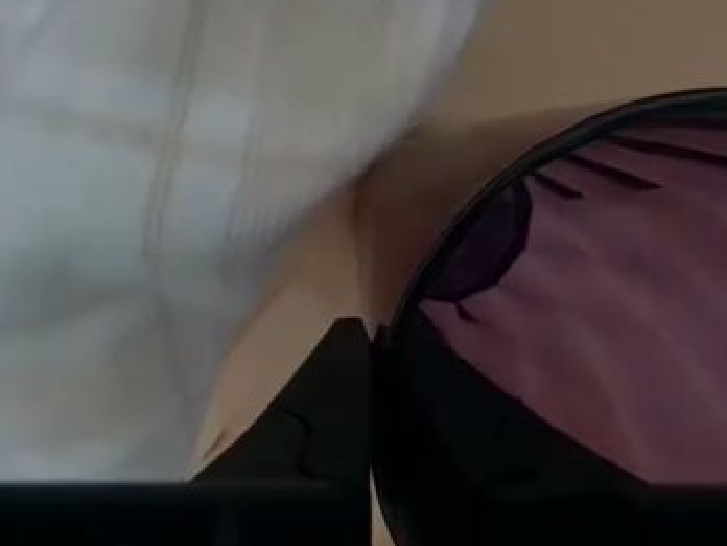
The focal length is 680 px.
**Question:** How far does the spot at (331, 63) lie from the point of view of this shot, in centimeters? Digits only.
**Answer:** 10.0

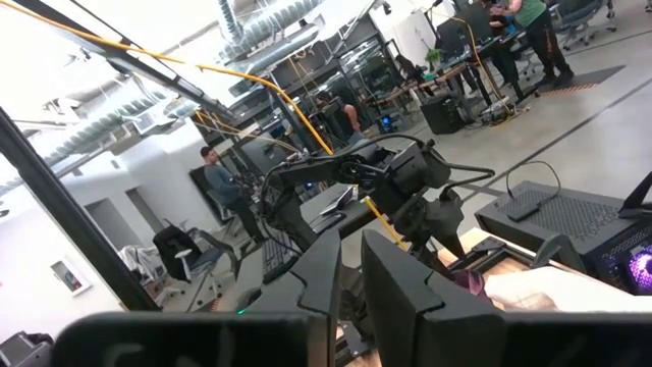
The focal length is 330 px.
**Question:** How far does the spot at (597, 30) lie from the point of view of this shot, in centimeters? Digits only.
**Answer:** 553.2

